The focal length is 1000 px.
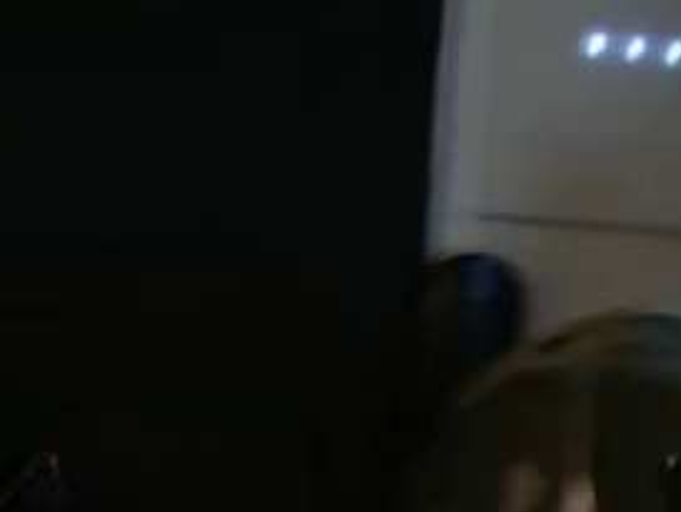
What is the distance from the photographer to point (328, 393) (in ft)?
1.99

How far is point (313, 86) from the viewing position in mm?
615

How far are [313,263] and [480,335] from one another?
109 mm

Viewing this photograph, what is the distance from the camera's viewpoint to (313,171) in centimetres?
61.1

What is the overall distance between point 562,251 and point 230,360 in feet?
0.69

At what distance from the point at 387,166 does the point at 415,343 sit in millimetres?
107

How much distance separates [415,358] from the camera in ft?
2.02

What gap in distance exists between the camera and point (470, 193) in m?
0.62

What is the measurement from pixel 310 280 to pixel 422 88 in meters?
0.13

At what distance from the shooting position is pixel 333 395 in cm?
60.8

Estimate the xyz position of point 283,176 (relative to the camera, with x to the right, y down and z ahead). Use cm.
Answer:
(-3.3, -4.6, 61.1)

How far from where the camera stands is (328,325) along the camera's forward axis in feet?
2.00

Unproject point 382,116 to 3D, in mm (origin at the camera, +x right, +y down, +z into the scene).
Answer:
(26, -81, 614)

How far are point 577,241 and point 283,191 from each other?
0.18 m

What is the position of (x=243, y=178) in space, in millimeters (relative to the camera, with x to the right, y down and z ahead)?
(-56, -45, 609)

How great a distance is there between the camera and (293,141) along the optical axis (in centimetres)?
61.2

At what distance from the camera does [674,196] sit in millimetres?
619
